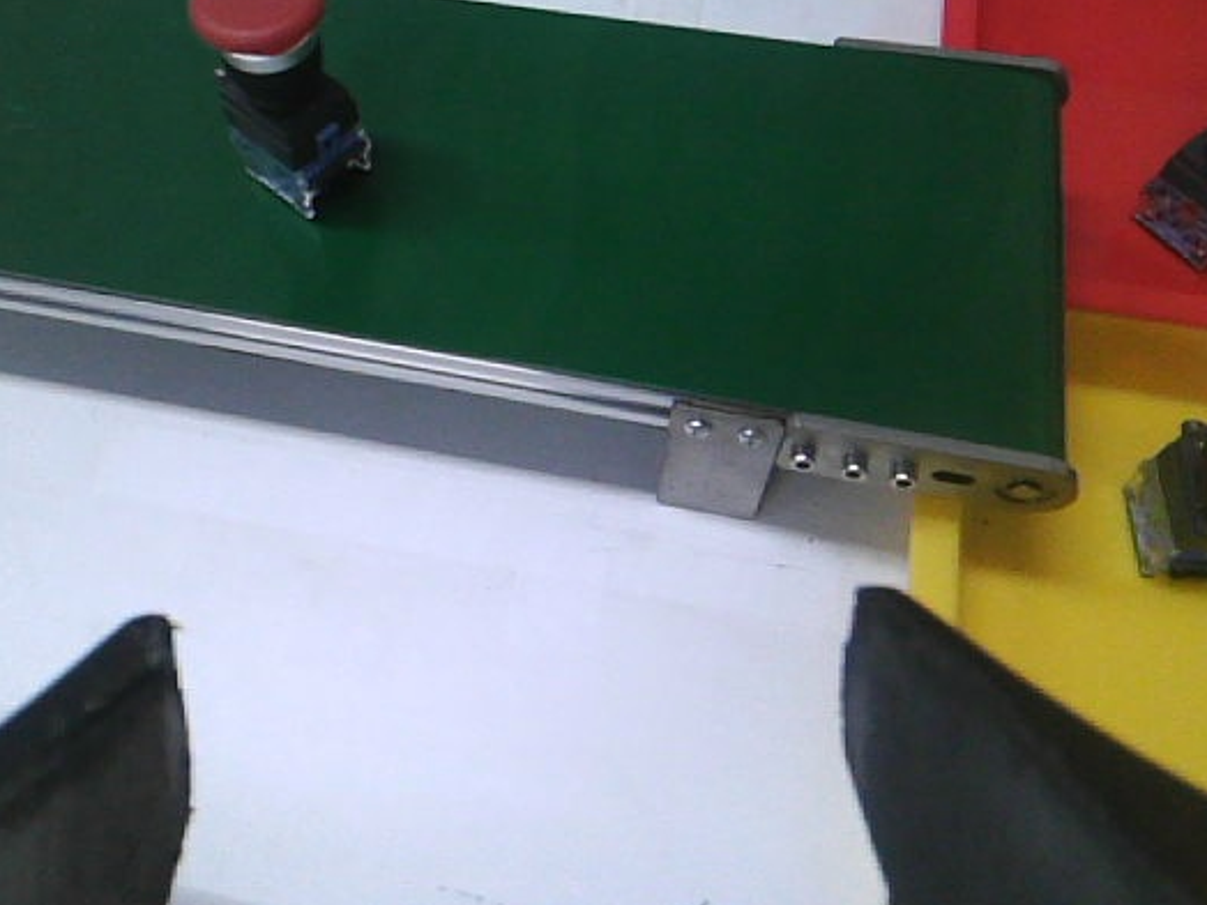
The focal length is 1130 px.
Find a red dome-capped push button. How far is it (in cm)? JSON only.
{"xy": [256, 3], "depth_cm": 31.2}
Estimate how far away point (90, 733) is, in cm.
9.0
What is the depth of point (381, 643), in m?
0.371
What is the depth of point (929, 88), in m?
0.386
